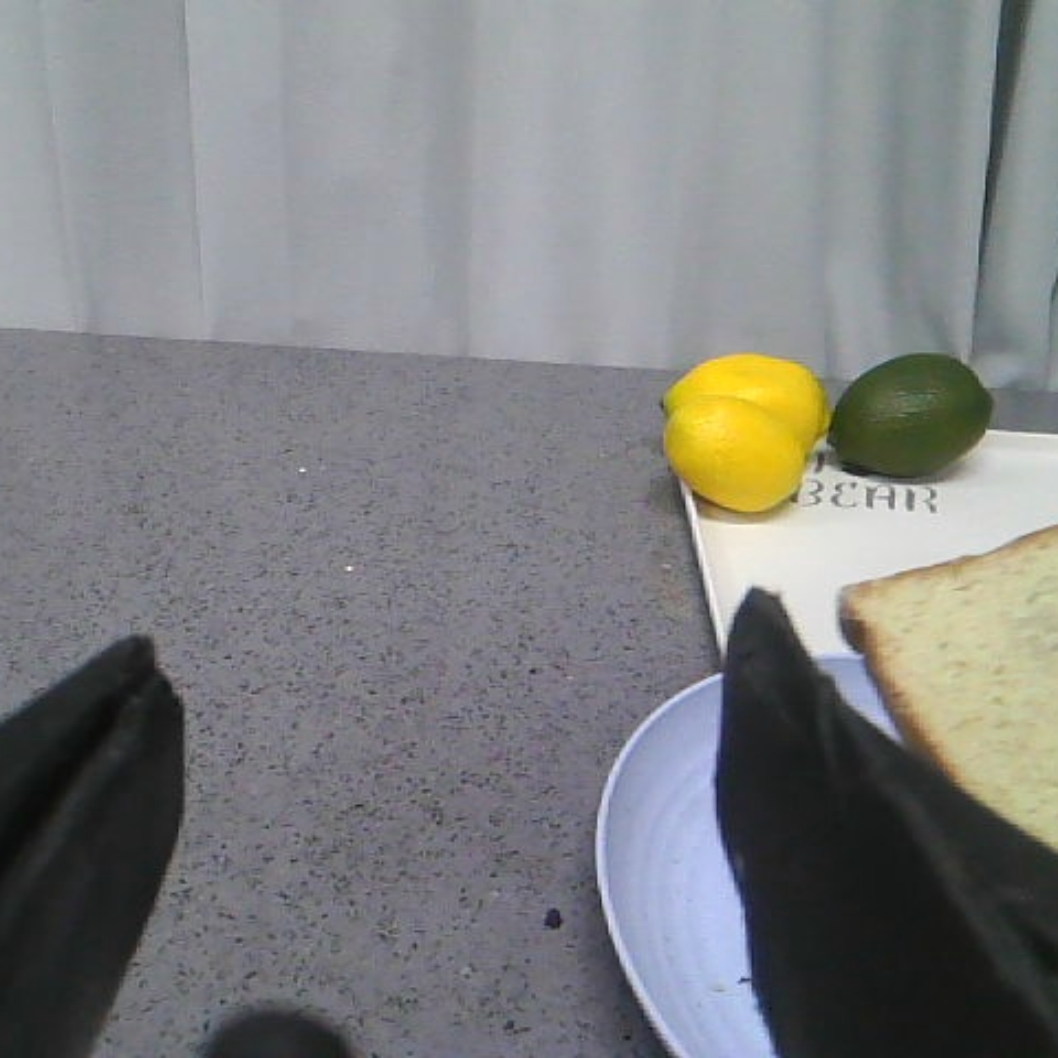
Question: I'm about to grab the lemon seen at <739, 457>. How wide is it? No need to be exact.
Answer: Around 7 cm.

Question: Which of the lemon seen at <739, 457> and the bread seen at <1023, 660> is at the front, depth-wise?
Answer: The bread.

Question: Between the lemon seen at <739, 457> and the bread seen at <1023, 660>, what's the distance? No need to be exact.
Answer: Around 32 cm.

